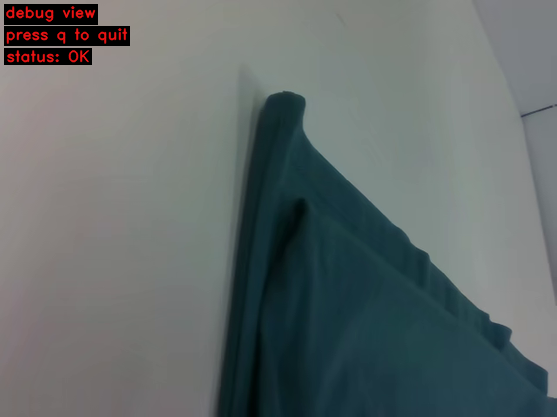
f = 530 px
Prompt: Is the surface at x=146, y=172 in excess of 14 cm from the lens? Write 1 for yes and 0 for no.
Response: 1

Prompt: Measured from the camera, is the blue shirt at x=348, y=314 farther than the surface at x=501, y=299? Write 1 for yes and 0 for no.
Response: 0

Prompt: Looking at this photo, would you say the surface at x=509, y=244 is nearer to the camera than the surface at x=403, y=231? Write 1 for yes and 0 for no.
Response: 0

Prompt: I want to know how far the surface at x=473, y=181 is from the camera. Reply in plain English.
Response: The photo places the surface at x=473, y=181 at a depth of 60.0 cm.

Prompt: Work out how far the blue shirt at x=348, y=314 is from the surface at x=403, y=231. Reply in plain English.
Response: The 3D distance between the blue shirt at x=348, y=314 and the surface at x=403, y=231 comes to 14.0 cm.

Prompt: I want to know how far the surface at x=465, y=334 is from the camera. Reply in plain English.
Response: The range from the camera to the surface at x=465, y=334 is 38.8 cm.

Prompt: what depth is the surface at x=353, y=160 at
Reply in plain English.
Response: The photo places the surface at x=353, y=160 at a depth of 32.4 cm.

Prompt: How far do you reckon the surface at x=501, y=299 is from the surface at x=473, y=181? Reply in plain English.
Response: The distance from the surface at x=501, y=299 to the surface at x=473, y=181 is 13.3 cm.

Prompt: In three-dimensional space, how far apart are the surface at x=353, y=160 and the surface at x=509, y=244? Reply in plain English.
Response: Taking depth into account, the surface at x=353, y=160 and the surface at x=509, y=244 are 44.7 cm apart.

